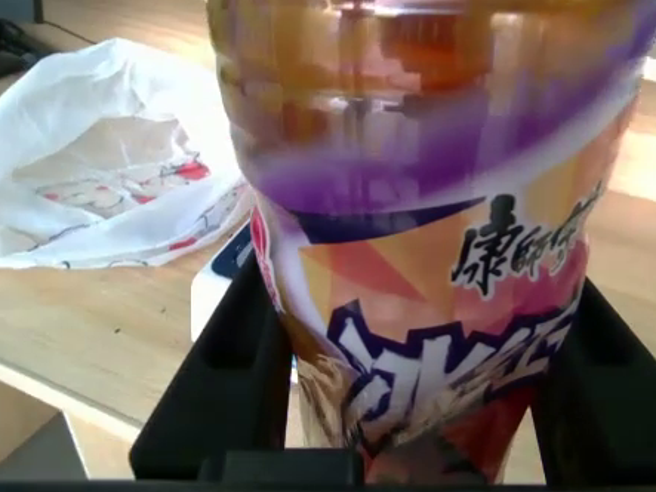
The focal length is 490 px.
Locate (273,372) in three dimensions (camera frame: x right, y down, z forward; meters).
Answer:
(-0.009, 0.022, 0.084)

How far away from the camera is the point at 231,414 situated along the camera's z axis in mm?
75

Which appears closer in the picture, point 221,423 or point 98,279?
point 221,423

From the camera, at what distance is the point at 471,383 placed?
7.8 cm

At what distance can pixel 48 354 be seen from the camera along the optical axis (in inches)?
13.60

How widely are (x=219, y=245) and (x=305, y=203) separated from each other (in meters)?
0.394

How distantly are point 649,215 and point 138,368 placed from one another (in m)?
0.550

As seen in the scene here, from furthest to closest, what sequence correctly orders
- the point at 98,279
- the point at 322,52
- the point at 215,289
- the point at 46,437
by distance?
the point at 46,437, the point at 98,279, the point at 215,289, the point at 322,52

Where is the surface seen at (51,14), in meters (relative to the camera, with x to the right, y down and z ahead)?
(-0.466, -0.392, 0.856)

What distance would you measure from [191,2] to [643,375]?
79.3cm

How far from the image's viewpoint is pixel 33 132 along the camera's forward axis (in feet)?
1.722

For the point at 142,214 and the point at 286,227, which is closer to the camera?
the point at 286,227

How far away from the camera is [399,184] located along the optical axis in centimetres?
6.0

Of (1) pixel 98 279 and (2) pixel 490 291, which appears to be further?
(1) pixel 98 279

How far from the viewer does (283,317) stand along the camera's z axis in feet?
0.292

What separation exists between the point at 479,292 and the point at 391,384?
0.071 feet

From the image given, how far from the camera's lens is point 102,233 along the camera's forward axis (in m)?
0.407

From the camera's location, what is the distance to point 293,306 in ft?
0.266

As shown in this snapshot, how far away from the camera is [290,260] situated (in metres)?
0.075

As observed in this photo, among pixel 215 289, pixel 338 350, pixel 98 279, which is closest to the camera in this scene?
pixel 338 350

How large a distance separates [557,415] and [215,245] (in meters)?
0.395

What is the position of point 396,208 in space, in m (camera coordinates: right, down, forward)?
(0.009, -0.005, 0.061)
